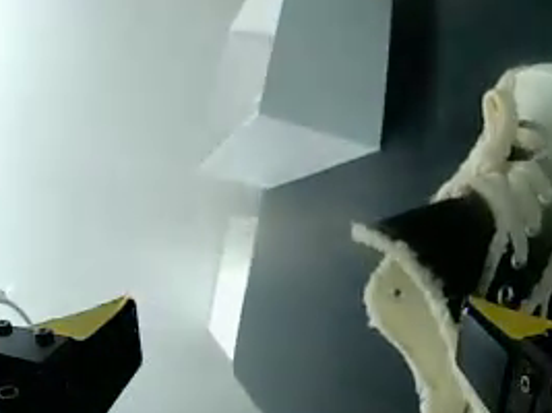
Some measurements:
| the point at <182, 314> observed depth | 1.6 m |
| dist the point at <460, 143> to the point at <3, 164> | 1.6 m |
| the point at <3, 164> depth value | 1.4 m |
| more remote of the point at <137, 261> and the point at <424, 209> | the point at <137, 261> |
